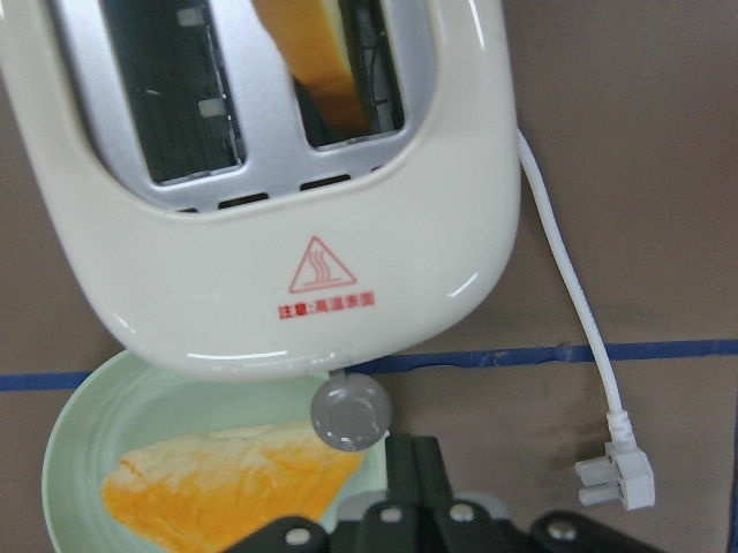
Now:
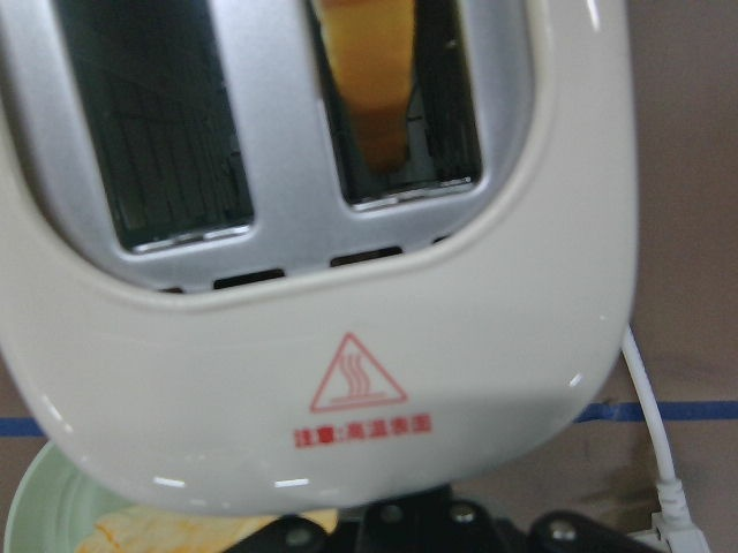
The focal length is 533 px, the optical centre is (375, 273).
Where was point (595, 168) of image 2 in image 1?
[481, 113]
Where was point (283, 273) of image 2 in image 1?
[267, 196]
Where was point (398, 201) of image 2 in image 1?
[347, 143]
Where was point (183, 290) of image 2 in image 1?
[198, 210]
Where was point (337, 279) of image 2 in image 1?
[305, 198]
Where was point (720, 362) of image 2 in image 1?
[657, 307]
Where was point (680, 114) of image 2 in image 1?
[612, 93]
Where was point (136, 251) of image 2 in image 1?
[163, 184]
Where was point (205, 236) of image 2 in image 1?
[212, 173]
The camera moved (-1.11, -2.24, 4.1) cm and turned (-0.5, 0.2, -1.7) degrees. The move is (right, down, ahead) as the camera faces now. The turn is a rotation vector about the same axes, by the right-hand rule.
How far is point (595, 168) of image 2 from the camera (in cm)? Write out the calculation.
Match in image 1: (481, 113)
Lens distortion: small
Without the rotation = (481, 113) rotated by (0.5, -0.2, 1.7) degrees = (484, 111)
Shift in x = 484 − 595 = -111 px
Pixels from centre = 484 − 375 = 109 px
Depth = (focal length × move right − pixels from centre × move ahead) / shift = (533 × (-1.11) − 109 × 4.1) / (-111) = (-591.63 − 446.9) / (-111) = -1038.53 / (-111) = 9.4 cm
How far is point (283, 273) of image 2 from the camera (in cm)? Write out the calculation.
Match in image 1: (267, 196)
Lens distortion: small
Without the rotation = (267, 196) rotated by (0.5, -0.2, 1.7) degrees = (267, 188)
Shift in y = 188 − 273 = -85 px
Pixels from centre = 188 − 273 = -85 px
Depth = (focal length × move down − pixels from centre × move ahead) / shift = (533 × (-2.24) − (-85) × 4.1) / (-85) = (-1193.92 − (-348.5)) / (-85) = -845.42 / (-85) = 9.9 cm
